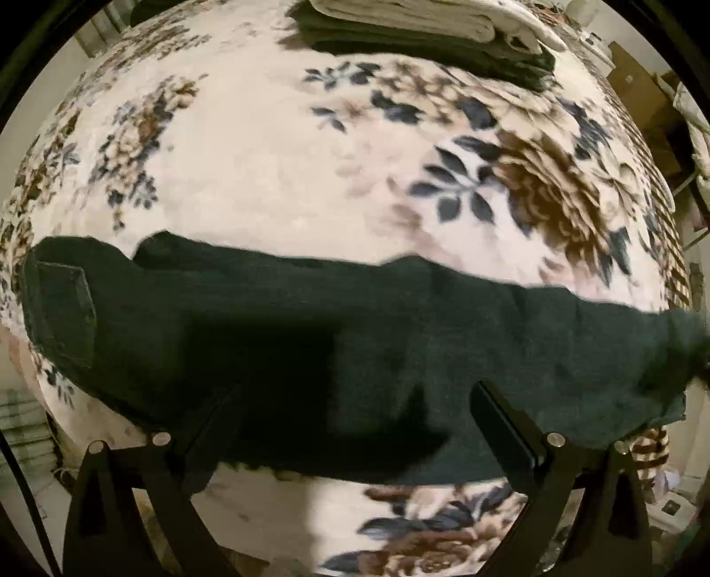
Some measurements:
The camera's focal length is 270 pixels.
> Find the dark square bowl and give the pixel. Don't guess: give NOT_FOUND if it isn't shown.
NOT_FOUND
